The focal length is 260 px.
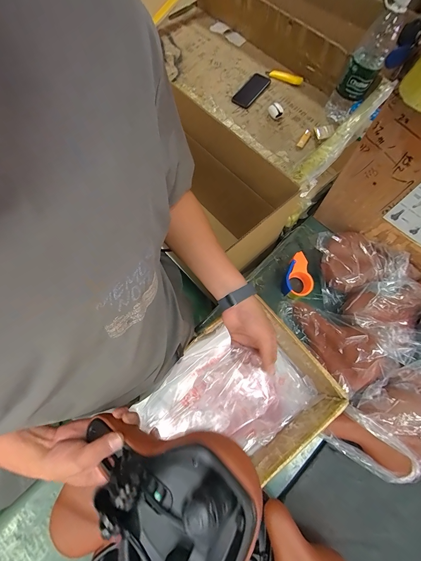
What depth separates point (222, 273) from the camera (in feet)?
1.436

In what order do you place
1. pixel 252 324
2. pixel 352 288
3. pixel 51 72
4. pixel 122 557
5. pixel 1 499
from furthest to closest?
pixel 1 499 > pixel 352 288 > pixel 252 324 > pixel 122 557 > pixel 51 72

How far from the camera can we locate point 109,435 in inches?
13.52

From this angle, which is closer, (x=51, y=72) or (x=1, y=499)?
(x=51, y=72)

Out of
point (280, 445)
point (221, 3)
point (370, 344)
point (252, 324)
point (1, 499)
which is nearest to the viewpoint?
point (252, 324)

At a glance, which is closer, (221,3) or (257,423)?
(257,423)

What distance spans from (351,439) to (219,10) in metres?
1.564

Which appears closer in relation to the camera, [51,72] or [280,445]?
[51,72]

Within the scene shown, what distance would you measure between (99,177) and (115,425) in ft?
1.094

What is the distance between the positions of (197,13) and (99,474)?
65.74 inches

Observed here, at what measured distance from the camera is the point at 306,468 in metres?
0.650

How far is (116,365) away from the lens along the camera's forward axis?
0.327m

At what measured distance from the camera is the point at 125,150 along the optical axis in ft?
0.661

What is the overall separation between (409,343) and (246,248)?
58.6 cm

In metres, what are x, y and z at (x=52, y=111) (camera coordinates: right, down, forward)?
(-0.095, -0.101, 0.153)

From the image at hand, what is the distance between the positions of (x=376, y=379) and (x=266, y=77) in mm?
1074

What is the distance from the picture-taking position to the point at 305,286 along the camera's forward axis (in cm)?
78.7

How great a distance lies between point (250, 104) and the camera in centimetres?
94.2

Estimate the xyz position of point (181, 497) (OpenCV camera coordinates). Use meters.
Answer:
(-0.034, 0.261, 0.306)

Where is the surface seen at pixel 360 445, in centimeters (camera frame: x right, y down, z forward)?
(34.2, 37.5, 58.0)

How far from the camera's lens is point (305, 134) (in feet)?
2.841

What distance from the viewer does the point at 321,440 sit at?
660mm

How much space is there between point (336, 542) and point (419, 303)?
0.599m
